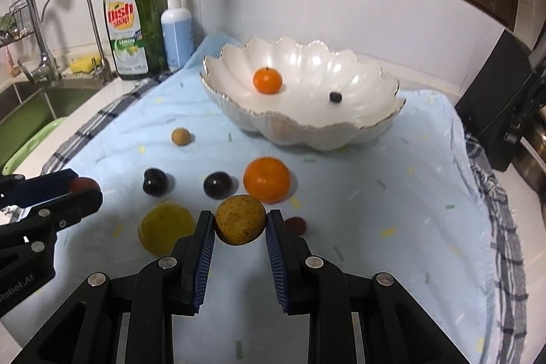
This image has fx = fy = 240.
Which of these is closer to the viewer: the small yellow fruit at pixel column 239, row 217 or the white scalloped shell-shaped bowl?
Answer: The small yellow fruit.
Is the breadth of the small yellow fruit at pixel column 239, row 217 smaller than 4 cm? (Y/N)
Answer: Y.
